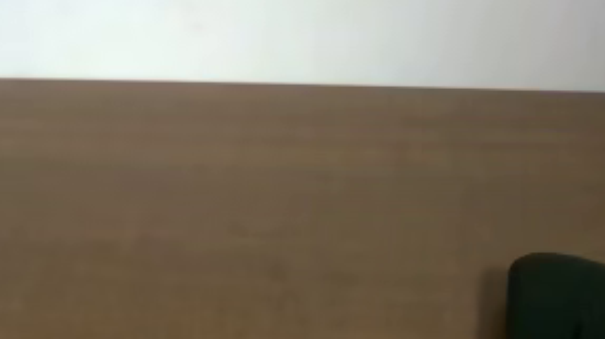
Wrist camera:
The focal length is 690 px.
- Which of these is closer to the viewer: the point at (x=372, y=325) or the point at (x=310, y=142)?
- The point at (x=372, y=325)
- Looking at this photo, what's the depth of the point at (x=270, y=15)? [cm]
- 60.2 centimetres
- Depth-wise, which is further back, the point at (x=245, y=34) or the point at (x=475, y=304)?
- The point at (x=245, y=34)
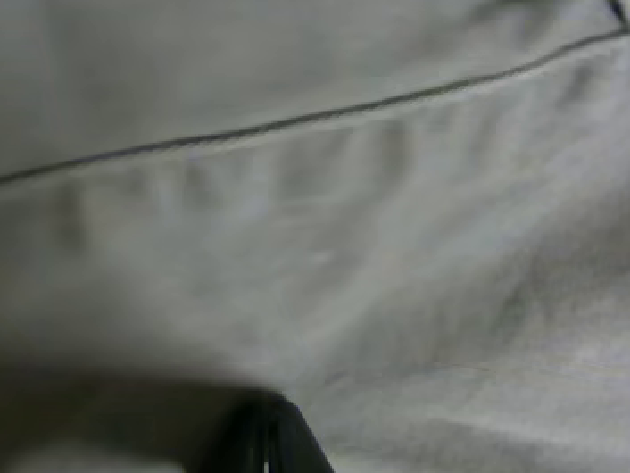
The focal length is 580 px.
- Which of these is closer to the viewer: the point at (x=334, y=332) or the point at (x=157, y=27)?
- The point at (x=157, y=27)
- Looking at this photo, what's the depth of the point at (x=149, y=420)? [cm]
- 9.9 centimetres
